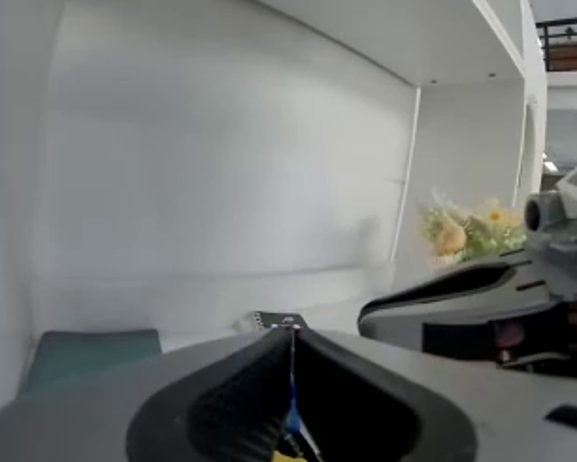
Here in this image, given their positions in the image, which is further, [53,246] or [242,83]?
[242,83]

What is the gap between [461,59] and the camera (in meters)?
0.398

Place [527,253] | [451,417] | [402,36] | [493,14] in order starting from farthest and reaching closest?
[402,36]
[493,14]
[527,253]
[451,417]

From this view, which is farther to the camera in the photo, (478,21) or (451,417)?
(478,21)

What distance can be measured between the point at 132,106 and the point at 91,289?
239 mm

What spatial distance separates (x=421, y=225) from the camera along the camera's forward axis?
41.3 centimetres

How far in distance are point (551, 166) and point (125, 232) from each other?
228.78 inches

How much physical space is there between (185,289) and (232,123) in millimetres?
249

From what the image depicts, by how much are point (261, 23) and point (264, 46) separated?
3.6 cm

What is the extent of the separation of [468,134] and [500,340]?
0.540 meters

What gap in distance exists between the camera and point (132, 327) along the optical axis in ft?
1.179

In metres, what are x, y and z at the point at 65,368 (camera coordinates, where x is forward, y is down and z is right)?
(0.254, 0.157, -0.239)

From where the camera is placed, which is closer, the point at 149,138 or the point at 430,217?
the point at 149,138

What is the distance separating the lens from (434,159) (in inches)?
22.50

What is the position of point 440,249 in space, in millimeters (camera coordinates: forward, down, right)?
(365, 30, 207)

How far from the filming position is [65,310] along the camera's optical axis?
1.010 feet

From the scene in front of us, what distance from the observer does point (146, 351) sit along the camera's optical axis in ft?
1.069

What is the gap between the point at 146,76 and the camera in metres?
0.305

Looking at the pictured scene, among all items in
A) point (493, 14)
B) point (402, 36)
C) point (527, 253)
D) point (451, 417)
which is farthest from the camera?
point (402, 36)

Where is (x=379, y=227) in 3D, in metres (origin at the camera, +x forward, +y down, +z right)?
(0.631, -0.006, 0.207)

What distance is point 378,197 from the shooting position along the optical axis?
23.73 inches

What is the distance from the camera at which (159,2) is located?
28.0 cm

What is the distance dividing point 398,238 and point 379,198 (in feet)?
0.407
